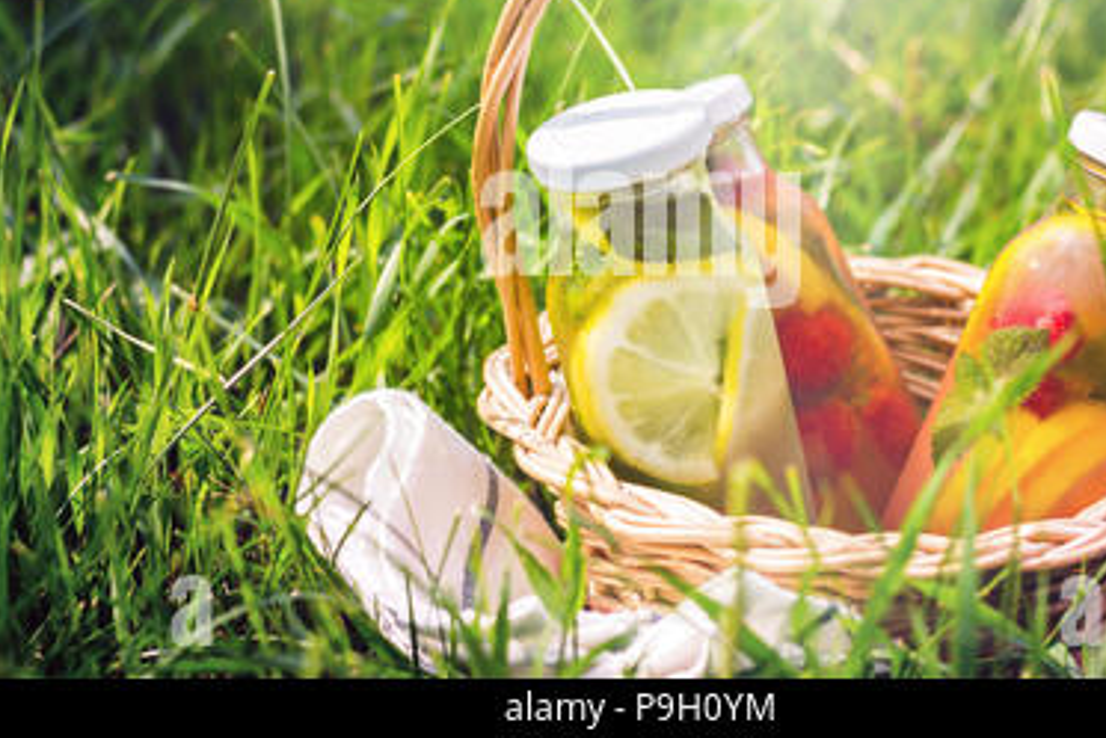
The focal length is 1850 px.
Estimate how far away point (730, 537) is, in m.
0.531
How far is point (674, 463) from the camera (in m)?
0.580
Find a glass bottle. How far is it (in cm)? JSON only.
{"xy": [816, 327], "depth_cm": 60.6}
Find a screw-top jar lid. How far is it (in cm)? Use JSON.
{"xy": [618, 140], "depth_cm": 55.4}
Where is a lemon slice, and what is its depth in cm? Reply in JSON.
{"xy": [662, 374], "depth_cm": 57.3}
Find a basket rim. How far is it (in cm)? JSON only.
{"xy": [840, 546], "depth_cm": 52.5}
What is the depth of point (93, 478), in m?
0.577
